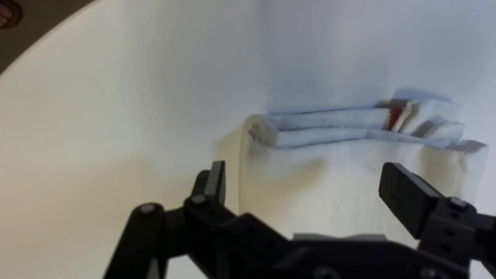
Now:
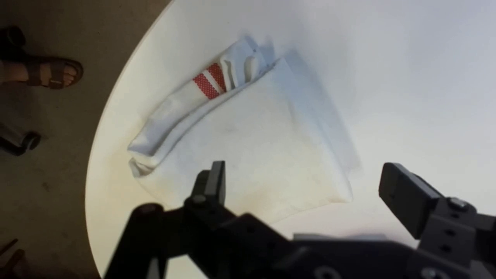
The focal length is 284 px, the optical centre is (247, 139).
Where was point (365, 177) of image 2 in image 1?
hidden
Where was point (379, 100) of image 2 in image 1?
[341, 175]
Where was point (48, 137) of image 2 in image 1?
out of view
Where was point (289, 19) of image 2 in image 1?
[279, 56]
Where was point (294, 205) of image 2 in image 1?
hidden
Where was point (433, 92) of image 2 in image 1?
hidden
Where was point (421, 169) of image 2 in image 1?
hidden
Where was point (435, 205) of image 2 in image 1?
on the gripper
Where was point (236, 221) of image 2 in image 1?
on the gripper
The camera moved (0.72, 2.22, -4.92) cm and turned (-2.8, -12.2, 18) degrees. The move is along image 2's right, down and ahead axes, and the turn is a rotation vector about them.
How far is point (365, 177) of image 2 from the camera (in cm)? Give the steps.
Match in image 1: hidden, so can't triangulate
Depth ~ 30.4 cm
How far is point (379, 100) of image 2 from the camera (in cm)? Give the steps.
Match in image 1: (341, 175)
Lens distortion: small
Without the rotation = (341, 175) rotated by (2.8, 12.2, -18) degrees = (418, 120)
Parallax in x = 418 - 379 = 39 px
Pixels from centre = 418 - 247 = 171 px
Depth = (focal length * move right - pixels from centre * move ahead) / parallax = (284 * 0.72 - 171 * (-4.92)) / 39 = (204.48 - (-841.32)) / 39 = 1045.8 / 39 = 26.8 cm
